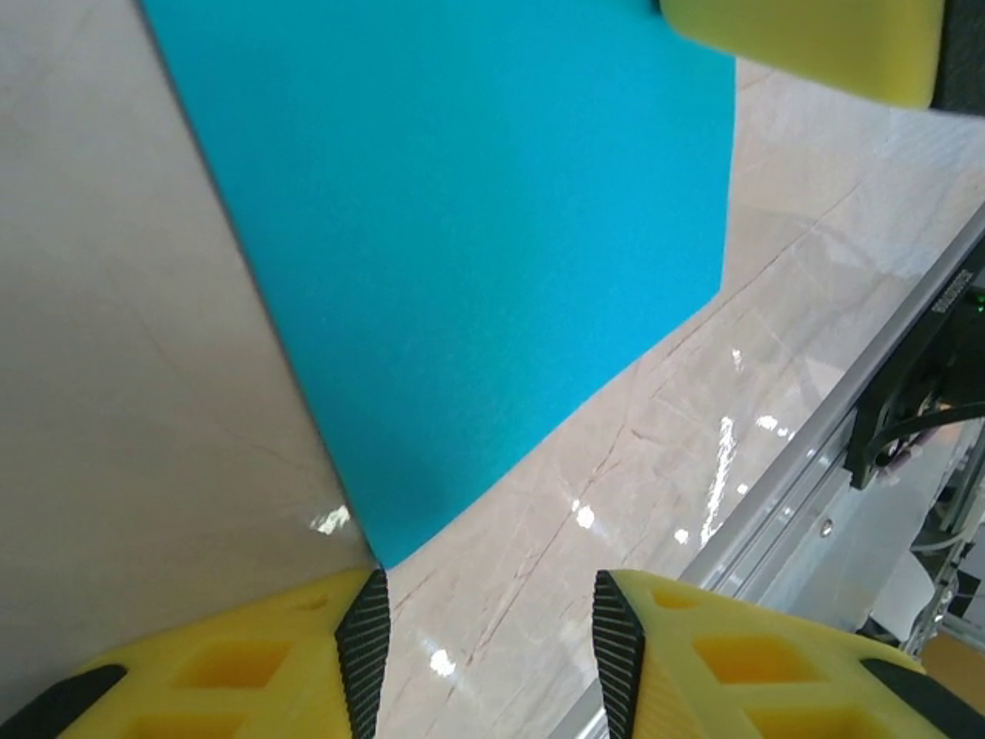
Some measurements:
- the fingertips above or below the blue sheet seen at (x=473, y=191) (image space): below
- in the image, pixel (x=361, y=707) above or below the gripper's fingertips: below
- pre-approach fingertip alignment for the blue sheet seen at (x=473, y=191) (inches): left: 0.1, then up: 2.3
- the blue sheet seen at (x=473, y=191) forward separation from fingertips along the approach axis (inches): 0.5
